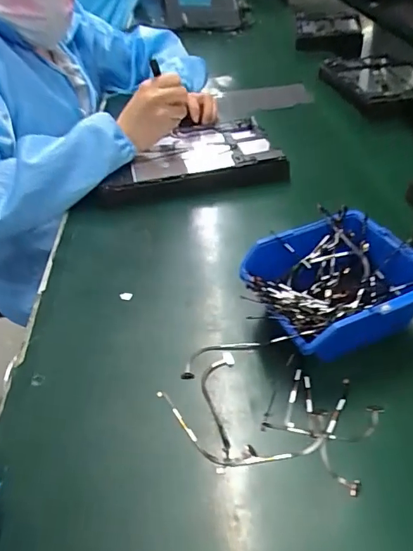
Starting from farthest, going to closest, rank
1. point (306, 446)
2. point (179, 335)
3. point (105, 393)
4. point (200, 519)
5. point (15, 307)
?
point (15, 307) → point (179, 335) → point (105, 393) → point (306, 446) → point (200, 519)

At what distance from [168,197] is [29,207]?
16.8 centimetres

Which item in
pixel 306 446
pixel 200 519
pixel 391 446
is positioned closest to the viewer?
pixel 200 519

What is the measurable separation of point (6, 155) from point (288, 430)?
0.498m

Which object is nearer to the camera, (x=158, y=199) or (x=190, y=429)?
(x=190, y=429)

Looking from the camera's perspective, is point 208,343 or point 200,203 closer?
point 208,343

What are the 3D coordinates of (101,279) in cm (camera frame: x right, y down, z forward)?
(-11.0, 0.5, 45.9)

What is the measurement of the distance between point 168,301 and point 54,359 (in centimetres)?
11.5

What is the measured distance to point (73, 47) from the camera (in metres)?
0.817

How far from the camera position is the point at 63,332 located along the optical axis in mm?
402

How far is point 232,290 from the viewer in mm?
420

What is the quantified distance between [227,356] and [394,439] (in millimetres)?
257

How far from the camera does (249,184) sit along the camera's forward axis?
22.98 inches

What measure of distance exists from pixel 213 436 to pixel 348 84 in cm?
75.9

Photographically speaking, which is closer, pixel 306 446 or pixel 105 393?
pixel 306 446

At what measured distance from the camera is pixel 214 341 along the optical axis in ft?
1.238

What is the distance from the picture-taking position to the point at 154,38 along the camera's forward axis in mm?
950

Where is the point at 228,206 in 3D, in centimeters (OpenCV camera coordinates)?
(2.9, -8.8, 57.2)

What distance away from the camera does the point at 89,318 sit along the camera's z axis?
1.363ft

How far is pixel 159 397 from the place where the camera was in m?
0.335

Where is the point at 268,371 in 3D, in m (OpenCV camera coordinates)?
(0.050, 0.077, 0.351)

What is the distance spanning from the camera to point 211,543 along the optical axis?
0.257 m

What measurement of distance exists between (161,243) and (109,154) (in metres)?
0.147
